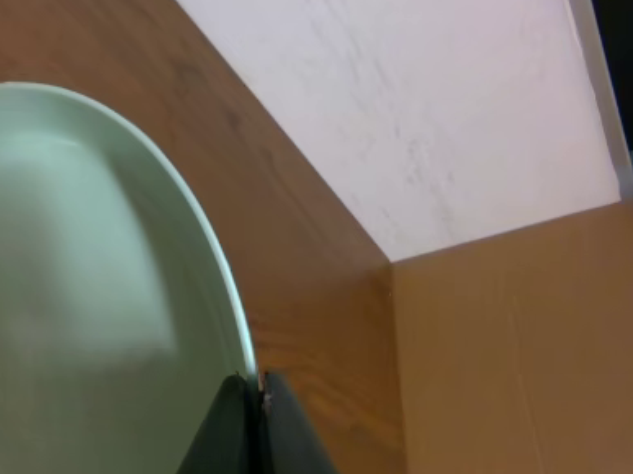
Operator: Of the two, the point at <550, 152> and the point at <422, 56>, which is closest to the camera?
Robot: The point at <422, 56>.
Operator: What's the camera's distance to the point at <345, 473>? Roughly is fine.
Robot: About 60 centimetres.
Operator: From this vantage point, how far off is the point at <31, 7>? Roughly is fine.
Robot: About 38 centimetres.
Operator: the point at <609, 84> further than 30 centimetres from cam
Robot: Yep.
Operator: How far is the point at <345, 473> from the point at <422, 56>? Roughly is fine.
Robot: About 49 centimetres.
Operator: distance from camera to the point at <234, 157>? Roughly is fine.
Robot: About 59 centimetres.
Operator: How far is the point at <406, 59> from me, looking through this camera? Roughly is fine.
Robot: About 65 centimetres.
